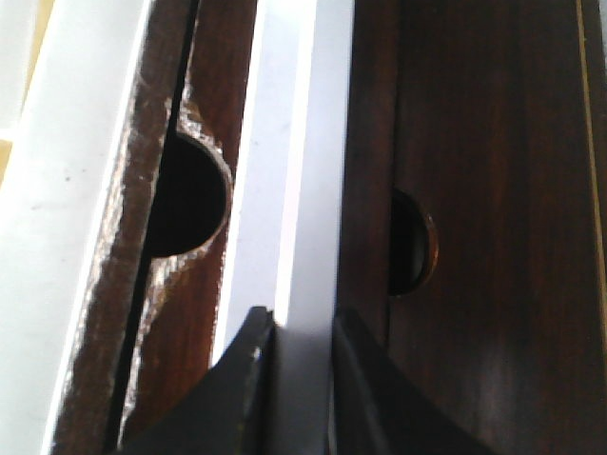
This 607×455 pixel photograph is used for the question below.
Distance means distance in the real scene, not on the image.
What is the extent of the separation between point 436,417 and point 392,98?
13.0 cm

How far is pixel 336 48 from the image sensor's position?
11.2 centimetres

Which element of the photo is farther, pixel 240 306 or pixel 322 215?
pixel 240 306

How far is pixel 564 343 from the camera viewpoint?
0.187 meters

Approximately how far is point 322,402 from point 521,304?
0.118 meters

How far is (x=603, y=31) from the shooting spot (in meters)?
0.230

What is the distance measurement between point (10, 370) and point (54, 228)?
39mm

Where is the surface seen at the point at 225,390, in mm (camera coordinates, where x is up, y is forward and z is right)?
(-26, 77, -13)

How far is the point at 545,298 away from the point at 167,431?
16.6cm

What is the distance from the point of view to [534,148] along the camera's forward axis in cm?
19.9

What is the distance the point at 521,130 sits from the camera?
0.198m

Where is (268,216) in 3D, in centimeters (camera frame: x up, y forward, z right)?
(0.3, 13.9, -1.0)

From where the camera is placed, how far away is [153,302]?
0.138 m

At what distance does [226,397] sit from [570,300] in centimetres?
16.6

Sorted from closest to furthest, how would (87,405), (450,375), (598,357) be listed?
(87,405) → (450,375) → (598,357)

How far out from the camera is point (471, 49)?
0.655 feet

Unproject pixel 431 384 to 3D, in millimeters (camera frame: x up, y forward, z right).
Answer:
(-53, 163, 44)

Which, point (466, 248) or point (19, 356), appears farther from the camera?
point (466, 248)

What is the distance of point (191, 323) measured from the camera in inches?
5.50

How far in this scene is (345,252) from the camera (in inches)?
6.13

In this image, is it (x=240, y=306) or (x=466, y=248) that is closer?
(x=240, y=306)

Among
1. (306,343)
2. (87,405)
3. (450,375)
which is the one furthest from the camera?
(450,375)
